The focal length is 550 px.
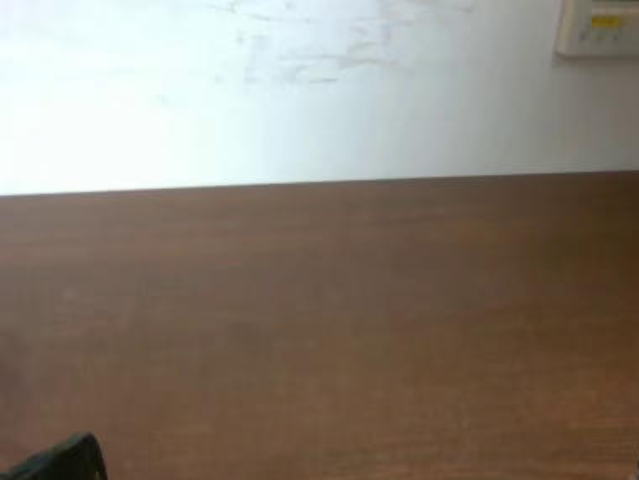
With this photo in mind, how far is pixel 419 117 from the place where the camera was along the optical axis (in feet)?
2.034

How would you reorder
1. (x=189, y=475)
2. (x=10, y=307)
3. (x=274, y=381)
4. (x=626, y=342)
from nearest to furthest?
(x=189, y=475) < (x=274, y=381) < (x=626, y=342) < (x=10, y=307)

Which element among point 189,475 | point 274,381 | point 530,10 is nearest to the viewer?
point 189,475

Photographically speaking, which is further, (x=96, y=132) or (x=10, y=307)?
(x=96, y=132)

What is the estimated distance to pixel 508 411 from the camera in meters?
0.326

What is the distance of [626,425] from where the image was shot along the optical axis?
0.313 meters

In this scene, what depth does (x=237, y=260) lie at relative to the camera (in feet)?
1.619

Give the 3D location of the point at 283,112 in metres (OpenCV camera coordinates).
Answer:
(-0.037, -0.138, 0.604)

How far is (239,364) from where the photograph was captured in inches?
14.71

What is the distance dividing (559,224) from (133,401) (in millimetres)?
432

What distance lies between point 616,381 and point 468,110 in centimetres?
36.8

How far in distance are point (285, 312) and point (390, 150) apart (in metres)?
0.288

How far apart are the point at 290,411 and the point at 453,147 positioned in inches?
16.34

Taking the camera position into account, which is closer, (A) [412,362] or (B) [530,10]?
(A) [412,362]

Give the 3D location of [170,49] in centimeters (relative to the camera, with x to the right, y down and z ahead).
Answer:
(-14.6, -18.8, 56.4)

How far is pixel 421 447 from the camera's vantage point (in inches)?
12.02

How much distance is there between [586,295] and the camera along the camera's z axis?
1.429 ft

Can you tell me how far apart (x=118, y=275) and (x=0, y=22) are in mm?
270

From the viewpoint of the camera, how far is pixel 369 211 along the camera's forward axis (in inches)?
22.75

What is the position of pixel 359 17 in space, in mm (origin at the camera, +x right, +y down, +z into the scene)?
(42, -226, 563)

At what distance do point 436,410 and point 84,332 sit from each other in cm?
25.6

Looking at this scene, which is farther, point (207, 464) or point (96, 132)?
point (96, 132)

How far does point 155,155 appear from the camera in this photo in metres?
0.615
